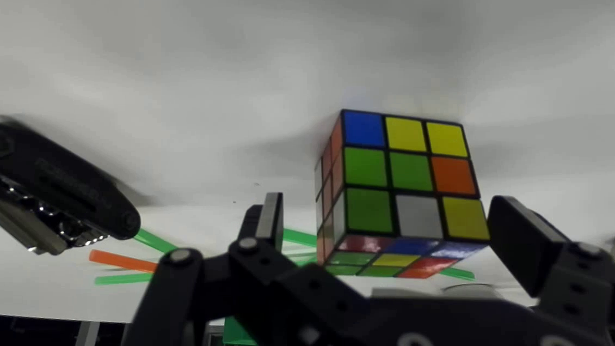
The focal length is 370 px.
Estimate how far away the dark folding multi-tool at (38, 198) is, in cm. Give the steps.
Physical span ~ 4.7 cm
Edge pixels: (15, 239), (67, 150)
Apparent span = sqrt((67 - 15)**2 + (239 - 150)**2) = 103 px
Depth = focal length * physical span / apparent span = 370 * 4.7 / 103 = 16.9 cm
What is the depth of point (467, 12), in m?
0.11
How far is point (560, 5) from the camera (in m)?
0.11
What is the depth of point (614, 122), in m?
0.16
